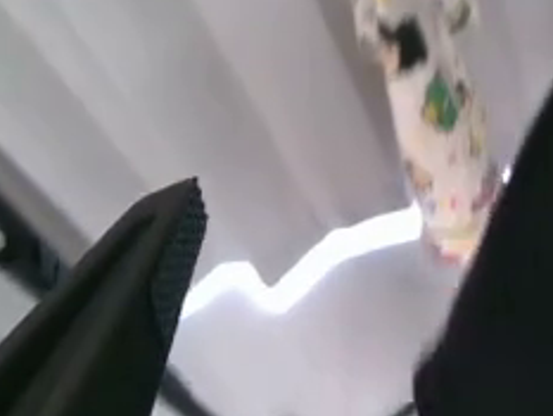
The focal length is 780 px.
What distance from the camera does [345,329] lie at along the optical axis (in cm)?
126.4

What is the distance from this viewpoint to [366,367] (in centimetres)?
122.1

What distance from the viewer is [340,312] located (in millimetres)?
1280

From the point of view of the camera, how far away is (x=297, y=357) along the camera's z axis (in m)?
1.258

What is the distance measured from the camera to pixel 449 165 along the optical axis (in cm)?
54.6

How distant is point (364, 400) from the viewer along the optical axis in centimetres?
119.2

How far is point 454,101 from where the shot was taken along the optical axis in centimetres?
52.0

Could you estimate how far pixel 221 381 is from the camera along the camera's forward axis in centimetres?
127.2
